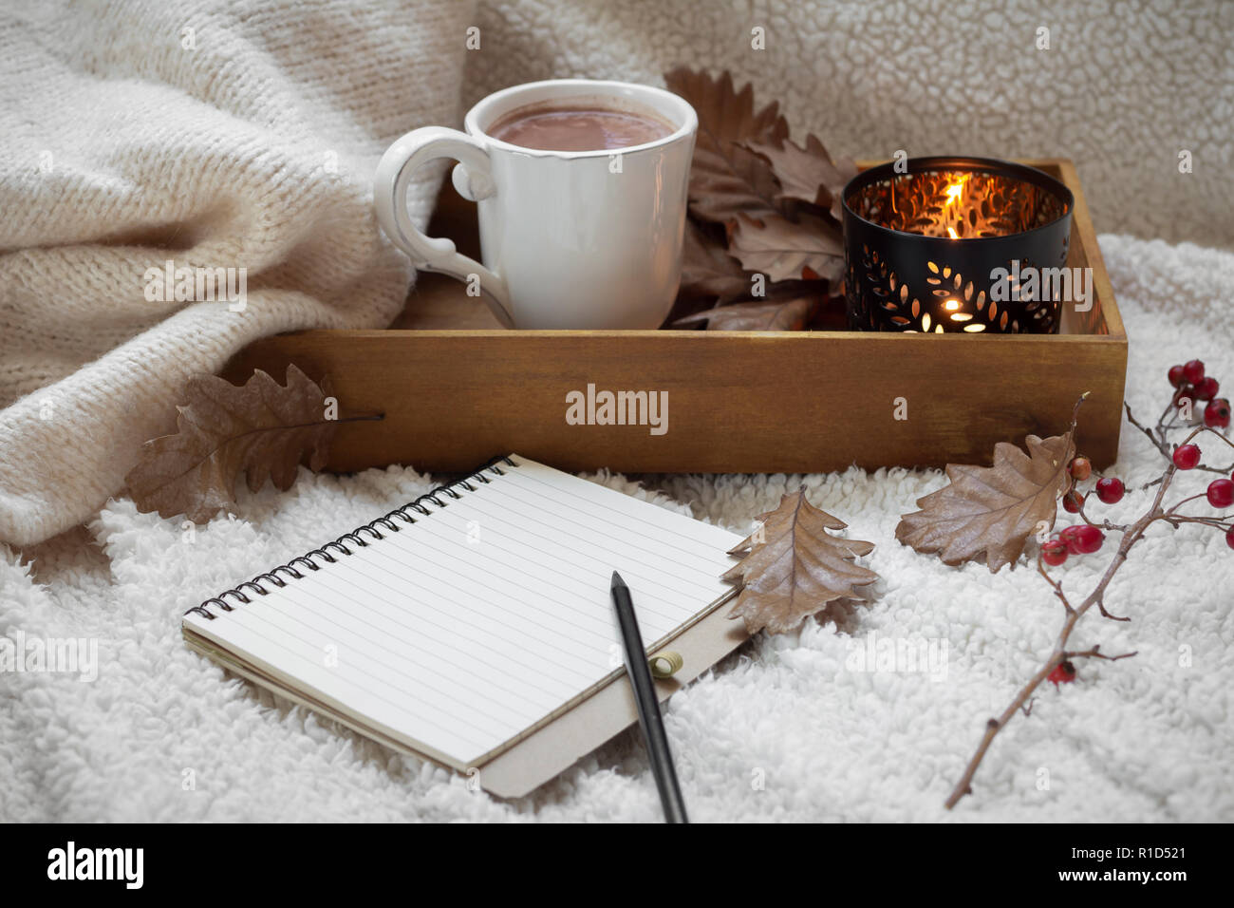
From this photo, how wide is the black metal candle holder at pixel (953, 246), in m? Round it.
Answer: About 0.09 m
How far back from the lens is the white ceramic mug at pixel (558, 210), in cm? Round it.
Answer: About 68 cm
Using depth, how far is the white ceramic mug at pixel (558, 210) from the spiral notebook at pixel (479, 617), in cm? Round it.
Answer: About 18 cm
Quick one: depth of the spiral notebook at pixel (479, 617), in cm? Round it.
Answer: About 60 cm
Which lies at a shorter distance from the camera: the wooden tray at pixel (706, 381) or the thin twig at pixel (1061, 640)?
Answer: The thin twig
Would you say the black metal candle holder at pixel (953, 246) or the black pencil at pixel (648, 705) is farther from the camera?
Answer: The black metal candle holder
